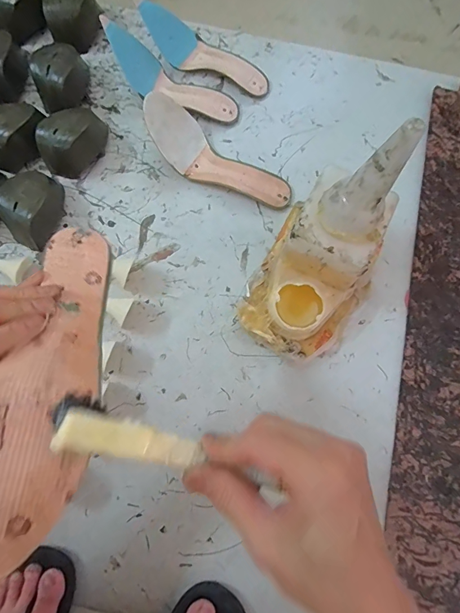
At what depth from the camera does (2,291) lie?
0.259m

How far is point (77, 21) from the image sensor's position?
62.6 centimetres

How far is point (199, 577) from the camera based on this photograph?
455 mm

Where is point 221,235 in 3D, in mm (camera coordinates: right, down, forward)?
(-13, -109, 571)

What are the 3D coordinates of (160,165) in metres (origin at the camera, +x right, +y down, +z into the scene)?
(-0.111, -0.225, 0.600)

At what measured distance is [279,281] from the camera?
505mm

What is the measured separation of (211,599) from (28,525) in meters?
0.328

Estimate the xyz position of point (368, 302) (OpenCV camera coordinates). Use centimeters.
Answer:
(20.3, -0.6, 54.9)

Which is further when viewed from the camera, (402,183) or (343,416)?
(402,183)

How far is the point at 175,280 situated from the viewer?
0.553m

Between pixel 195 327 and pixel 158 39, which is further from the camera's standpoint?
pixel 158 39

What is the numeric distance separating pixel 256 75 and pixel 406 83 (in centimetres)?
26.0

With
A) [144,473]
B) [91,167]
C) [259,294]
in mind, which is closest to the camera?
[144,473]

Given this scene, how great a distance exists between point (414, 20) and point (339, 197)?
0.537m

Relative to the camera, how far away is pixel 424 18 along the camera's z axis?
693mm

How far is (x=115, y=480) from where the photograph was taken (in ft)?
1.577

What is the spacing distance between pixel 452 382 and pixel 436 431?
0.072 metres

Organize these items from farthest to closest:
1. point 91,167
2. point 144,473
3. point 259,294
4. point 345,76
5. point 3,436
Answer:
point 345,76 > point 91,167 > point 259,294 > point 144,473 > point 3,436

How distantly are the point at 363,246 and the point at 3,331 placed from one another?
373mm

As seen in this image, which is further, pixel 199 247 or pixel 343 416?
pixel 199 247

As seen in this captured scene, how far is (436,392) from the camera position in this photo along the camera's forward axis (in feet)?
1.693

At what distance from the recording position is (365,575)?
0.190 m

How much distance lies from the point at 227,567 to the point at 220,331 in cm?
29.4
